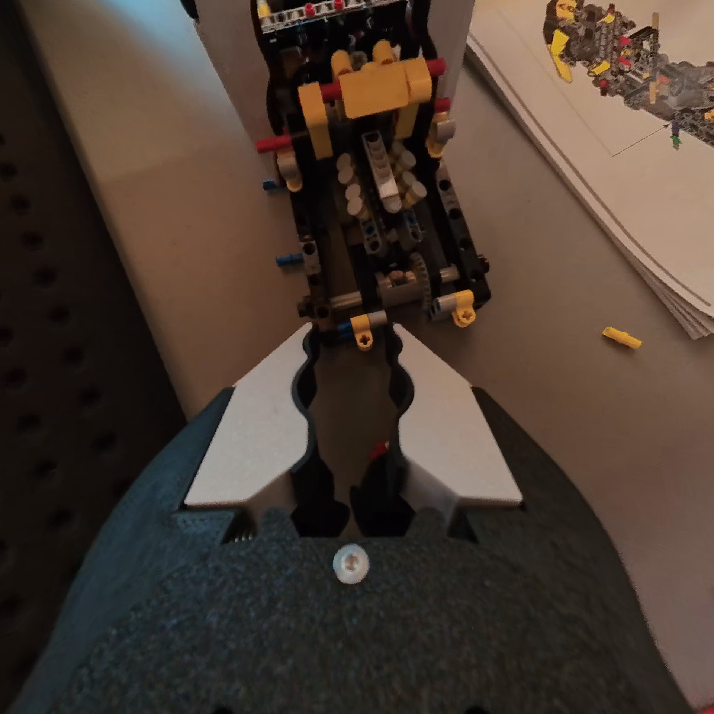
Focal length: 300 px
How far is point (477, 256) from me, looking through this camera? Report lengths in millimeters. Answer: 140 millimeters.
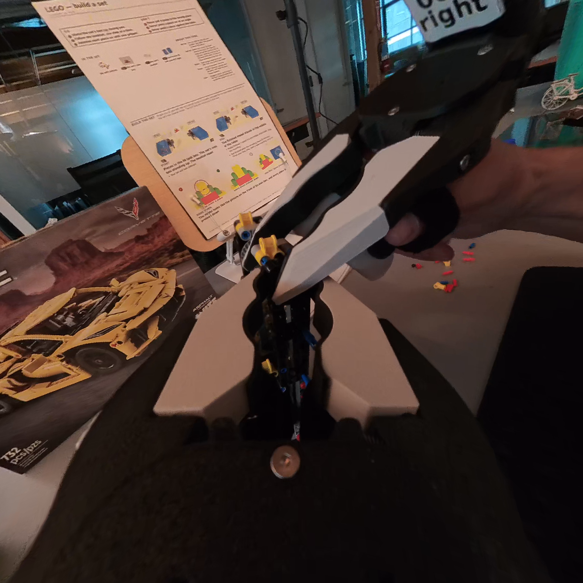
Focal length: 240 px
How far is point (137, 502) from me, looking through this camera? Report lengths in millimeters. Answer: 44 millimeters.
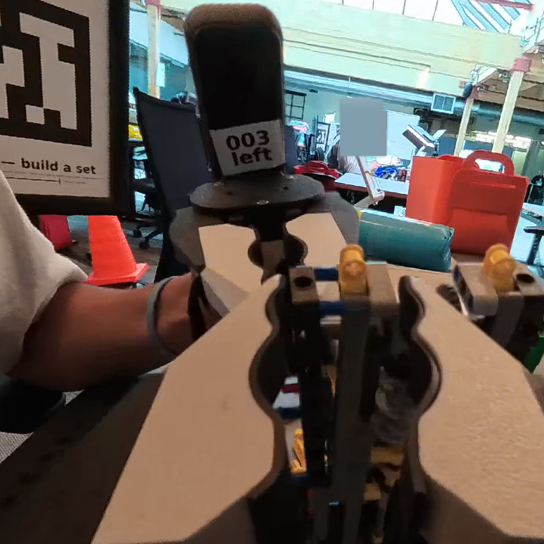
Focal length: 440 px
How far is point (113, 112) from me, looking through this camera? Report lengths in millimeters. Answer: 693 millimeters.
